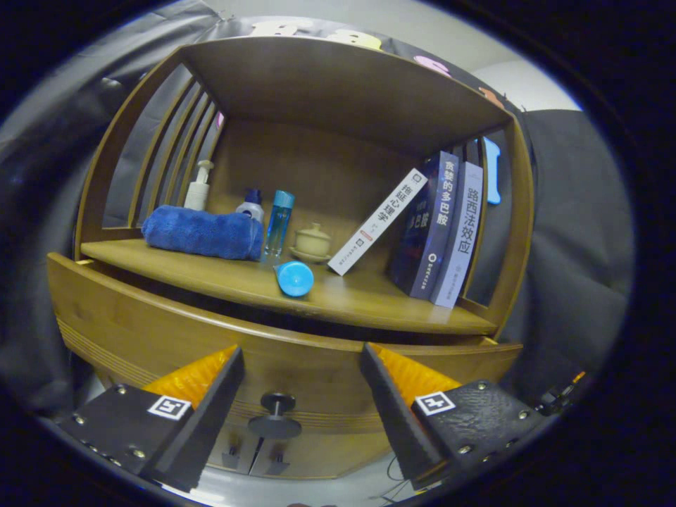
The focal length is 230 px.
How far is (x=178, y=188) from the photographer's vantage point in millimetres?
340

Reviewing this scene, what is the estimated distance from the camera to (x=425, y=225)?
338mm

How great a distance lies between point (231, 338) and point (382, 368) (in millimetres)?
97

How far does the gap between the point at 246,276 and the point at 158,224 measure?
142mm

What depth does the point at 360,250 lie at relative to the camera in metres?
0.368

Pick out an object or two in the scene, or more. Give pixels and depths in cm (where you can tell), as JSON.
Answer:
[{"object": "brown wooden cabinet", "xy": [143, 331], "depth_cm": 11.4}, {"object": "blue round cap", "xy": [294, 279], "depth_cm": 19.6}, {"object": "cream lidded cup", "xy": [313, 241], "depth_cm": 41.6}, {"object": "blue towel", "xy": [201, 233], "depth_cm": 25.1}, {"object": "dark knob", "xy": [276, 415]}]

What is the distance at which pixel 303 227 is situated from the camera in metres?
0.513

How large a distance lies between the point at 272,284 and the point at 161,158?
326mm

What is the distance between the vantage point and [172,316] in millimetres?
120

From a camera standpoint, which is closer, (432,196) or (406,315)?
(406,315)

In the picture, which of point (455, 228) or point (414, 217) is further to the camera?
point (414, 217)

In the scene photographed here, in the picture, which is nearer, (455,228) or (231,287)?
(231,287)

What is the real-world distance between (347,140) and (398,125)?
5.85 inches

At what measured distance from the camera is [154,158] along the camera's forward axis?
0.759 ft

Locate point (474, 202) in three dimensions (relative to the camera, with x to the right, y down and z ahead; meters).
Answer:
(0.205, -0.087, 0.290)

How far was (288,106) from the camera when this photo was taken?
1.281 feet

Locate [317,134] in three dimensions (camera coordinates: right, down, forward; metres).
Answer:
(-0.038, -0.334, 0.496)

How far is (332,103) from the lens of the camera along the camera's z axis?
36.4 cm
